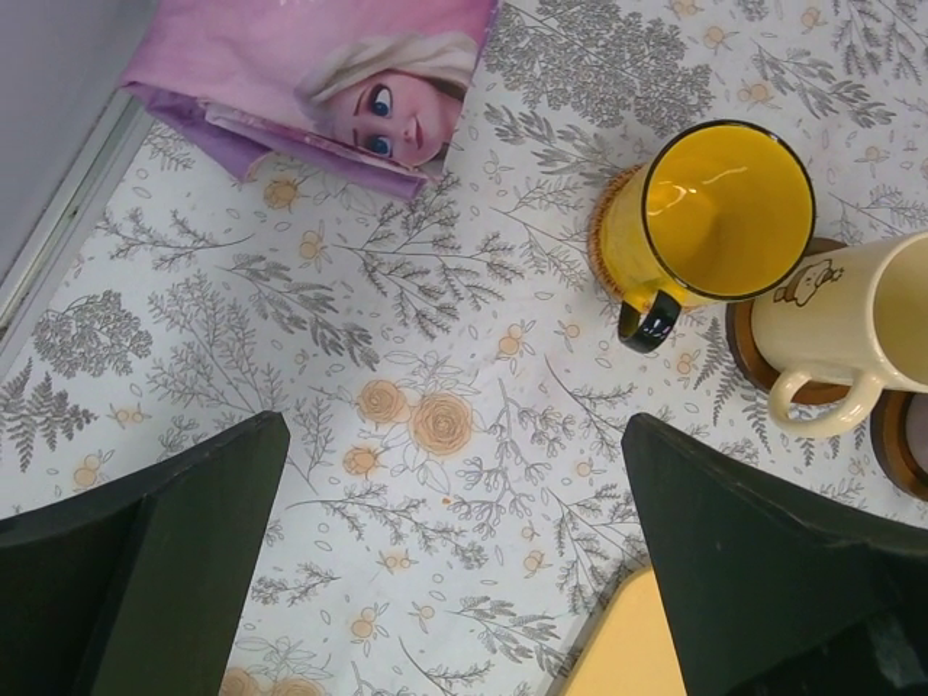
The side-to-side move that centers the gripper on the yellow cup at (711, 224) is 158 millimeters to the right.
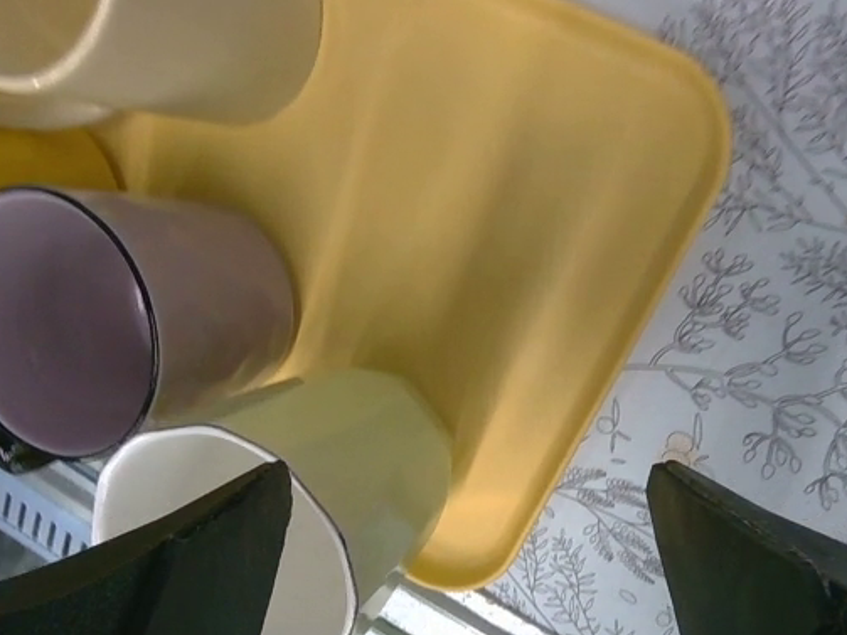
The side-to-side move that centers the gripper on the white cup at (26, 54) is 132 millimeters to the left.
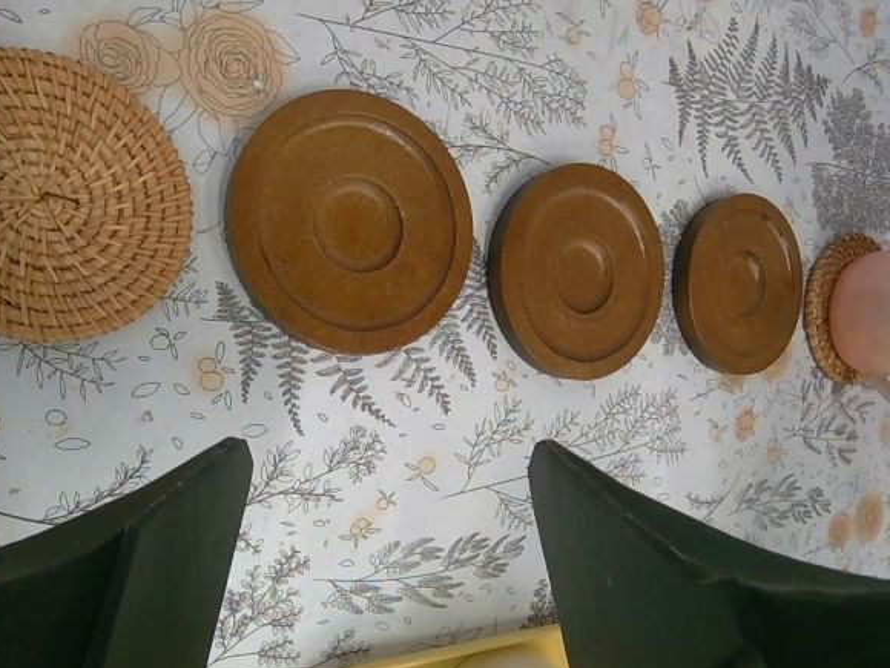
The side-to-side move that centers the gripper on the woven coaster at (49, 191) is 117 millimeters to the left.
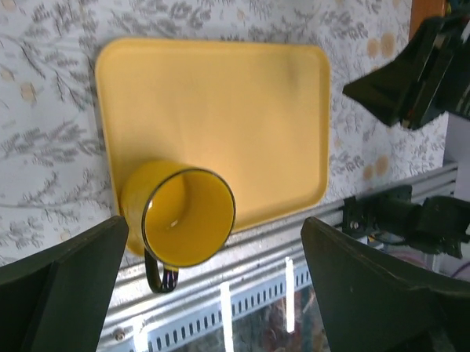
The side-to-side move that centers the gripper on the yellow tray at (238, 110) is 26 millimeters to the right.
